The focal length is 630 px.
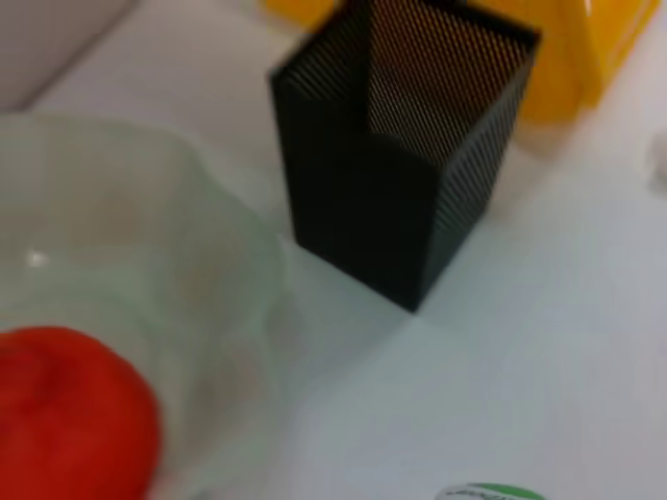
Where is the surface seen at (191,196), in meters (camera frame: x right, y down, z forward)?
(-0.059, -0.025, 0.276)

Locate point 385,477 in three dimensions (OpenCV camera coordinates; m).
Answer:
(0.024, 0.093, 0.263)

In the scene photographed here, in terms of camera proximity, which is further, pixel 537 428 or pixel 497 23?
pixel 537 428

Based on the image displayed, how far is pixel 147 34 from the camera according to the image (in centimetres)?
39.1

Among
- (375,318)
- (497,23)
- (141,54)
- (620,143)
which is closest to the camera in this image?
(497,23)

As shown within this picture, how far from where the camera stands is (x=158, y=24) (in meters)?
0.394

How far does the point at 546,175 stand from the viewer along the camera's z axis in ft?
1.085

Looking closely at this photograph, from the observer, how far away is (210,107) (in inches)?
14.25

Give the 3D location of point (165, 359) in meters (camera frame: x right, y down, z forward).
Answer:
(-0.073, 0.048, 0.287)

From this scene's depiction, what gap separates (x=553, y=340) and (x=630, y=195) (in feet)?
0.301

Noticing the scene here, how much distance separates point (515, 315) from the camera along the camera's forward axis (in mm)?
295

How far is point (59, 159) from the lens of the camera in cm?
29.5

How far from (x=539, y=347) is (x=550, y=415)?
0.030 m

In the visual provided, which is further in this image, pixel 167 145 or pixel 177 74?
pixel 177 74

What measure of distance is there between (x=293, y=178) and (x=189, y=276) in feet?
0.234

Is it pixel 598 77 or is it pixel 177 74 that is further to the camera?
pixel 177 74

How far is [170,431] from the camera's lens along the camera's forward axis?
27.1 centimetres

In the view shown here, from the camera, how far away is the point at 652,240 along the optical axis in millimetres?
310

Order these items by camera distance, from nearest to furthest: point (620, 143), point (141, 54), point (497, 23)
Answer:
1. point (497, 23)
2. point (620, 143)
3. point (141, 54)

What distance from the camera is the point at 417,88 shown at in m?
0.281

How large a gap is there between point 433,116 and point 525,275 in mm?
88

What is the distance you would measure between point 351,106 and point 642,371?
0.569ft

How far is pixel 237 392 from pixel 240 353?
1.6 cm
